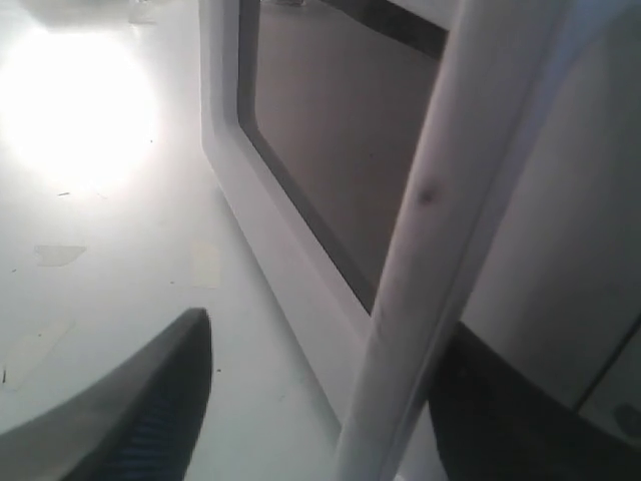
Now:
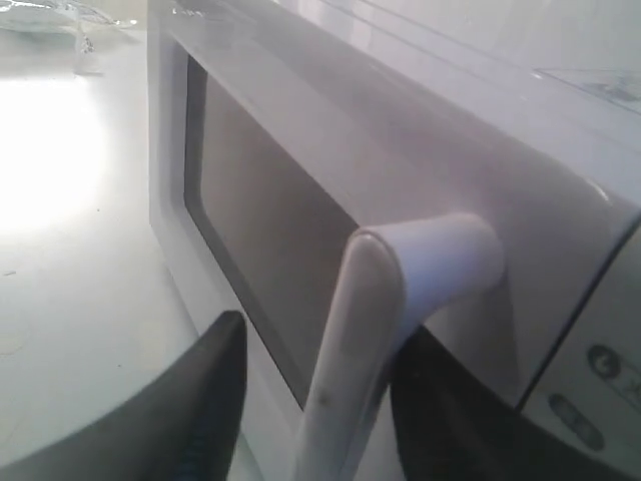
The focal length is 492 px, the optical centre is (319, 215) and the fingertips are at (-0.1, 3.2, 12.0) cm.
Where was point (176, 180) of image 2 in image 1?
[229, 93]
